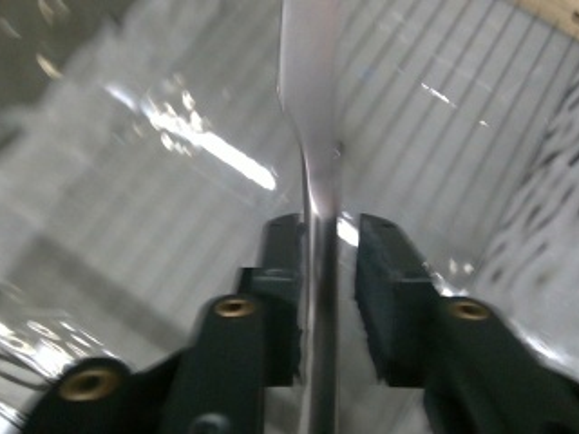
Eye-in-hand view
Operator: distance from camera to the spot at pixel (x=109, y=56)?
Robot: 16.7 centimeters
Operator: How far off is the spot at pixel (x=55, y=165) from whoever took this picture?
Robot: 15.4 centimeters
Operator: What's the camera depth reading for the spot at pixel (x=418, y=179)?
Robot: 16.1 centimeters
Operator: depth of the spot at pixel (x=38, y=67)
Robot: 16.3 centimeters
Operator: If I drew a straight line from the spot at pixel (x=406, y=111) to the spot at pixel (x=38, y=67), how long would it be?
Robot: 15.6 centimeters
